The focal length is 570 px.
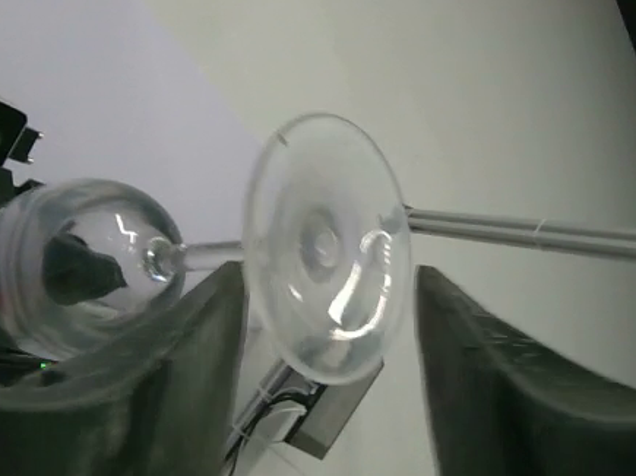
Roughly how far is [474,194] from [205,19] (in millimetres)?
726

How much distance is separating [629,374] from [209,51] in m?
1.707

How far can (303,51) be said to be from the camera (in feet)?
3.265

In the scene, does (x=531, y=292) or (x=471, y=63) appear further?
(x=531, y=292)

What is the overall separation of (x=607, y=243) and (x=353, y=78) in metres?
0.584

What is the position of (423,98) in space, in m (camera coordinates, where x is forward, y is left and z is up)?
(1.181, -0.221, 0.293)

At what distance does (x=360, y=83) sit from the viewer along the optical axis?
1.080m

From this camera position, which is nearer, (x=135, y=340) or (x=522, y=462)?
(x=522, y=462)

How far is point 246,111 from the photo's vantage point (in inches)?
37.11

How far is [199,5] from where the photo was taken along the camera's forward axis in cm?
87.4

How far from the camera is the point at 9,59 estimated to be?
713 millimetres

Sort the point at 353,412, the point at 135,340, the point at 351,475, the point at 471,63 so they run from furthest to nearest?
the point at 471,63, the point at 351,475, the point at 353,412, the point at 135,340

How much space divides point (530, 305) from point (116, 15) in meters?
1.199

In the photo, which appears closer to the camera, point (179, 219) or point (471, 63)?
point (179, 219)

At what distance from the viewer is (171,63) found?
83.9 cm

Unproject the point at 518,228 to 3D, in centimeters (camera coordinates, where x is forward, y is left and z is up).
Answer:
(75.5, -26.7, 1.3)

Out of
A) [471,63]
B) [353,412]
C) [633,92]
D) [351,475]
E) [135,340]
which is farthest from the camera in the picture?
[633,92]

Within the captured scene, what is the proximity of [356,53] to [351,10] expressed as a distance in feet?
0.257

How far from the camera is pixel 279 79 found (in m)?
0.972

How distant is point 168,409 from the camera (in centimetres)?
9.0

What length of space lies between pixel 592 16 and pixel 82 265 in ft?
5.447

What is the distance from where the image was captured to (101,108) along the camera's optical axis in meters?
0.785

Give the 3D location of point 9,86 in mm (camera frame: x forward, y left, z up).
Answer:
(716, 387, 190)
